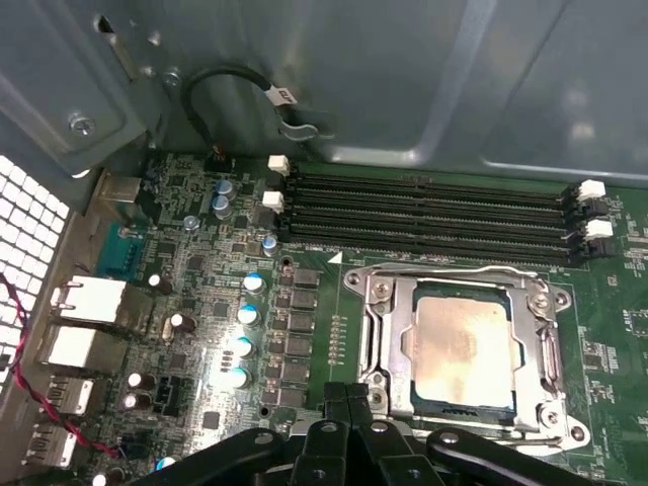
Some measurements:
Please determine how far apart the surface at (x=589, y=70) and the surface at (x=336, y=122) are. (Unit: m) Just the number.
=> 0.101
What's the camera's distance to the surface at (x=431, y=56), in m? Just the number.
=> 0.148
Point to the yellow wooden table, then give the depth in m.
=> Not in this picture.
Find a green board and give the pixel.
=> (x=204, y=305)
